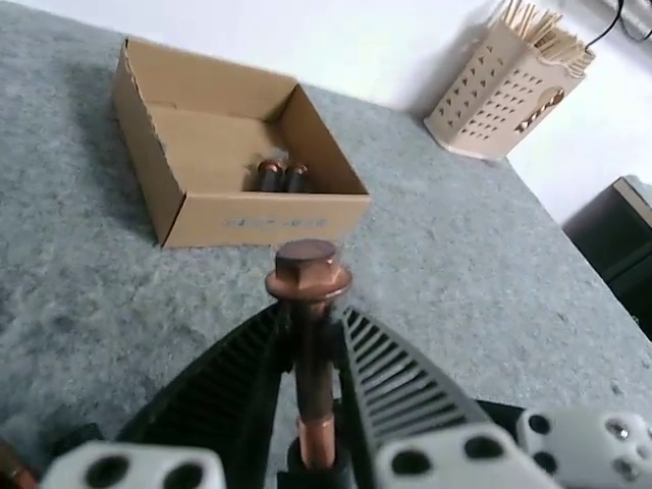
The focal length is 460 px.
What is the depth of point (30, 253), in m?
0.24
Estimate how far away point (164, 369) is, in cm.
23.6
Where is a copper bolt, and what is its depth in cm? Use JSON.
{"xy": [309, 277], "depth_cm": 10.9}
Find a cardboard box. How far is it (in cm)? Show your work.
Position in the image: (200, 117)
Edges: (127, 143), (332, 136)
Span in the image = √((332 − 127)² + (143 − 136)²) = 205 px
Real span ≈ 16.3 cm
Distance = focal length × real span / span in the image = 460 × 16.3 / 205 = 36.6 cm
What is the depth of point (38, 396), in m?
0.20
